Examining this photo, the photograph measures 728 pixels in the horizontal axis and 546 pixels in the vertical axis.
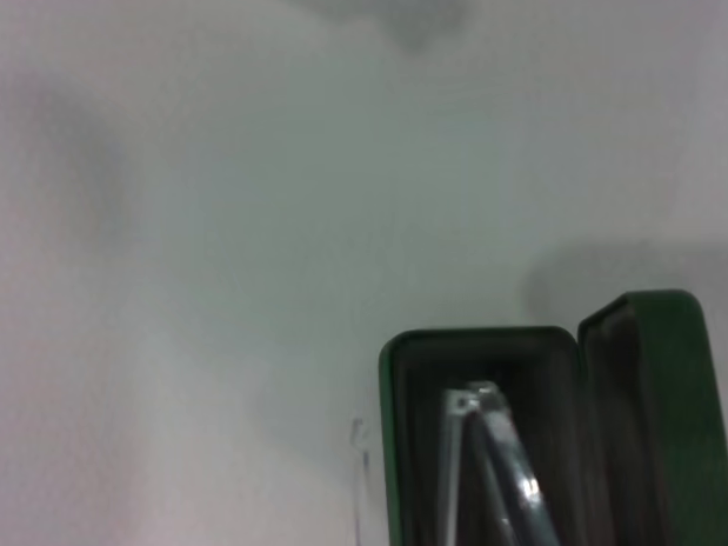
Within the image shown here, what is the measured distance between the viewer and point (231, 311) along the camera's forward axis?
233 mm

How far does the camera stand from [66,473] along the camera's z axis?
220 mm

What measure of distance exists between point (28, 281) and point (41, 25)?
0.090 metres

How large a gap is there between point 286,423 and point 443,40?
0.476 feet

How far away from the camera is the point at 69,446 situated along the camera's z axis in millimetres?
222

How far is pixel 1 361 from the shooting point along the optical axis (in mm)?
225

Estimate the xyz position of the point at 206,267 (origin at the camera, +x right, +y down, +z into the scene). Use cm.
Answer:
(-5.2, -0.2, 23.5)

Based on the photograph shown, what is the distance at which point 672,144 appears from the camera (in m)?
0.256

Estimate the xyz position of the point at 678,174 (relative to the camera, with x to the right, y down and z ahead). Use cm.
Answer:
(11.1, -3.5, 25.3)

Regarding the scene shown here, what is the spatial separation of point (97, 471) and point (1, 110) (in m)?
0.123

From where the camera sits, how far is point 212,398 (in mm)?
227

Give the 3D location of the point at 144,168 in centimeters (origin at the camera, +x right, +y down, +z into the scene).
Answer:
(-7.4, -3.5, 24.0)

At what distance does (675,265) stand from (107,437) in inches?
7.70

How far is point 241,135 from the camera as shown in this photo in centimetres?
24.5

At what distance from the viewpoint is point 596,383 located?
0.215 metres

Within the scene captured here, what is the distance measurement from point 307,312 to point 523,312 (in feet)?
0.238

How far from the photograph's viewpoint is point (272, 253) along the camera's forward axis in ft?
0.780

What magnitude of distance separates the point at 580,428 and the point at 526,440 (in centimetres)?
1.7
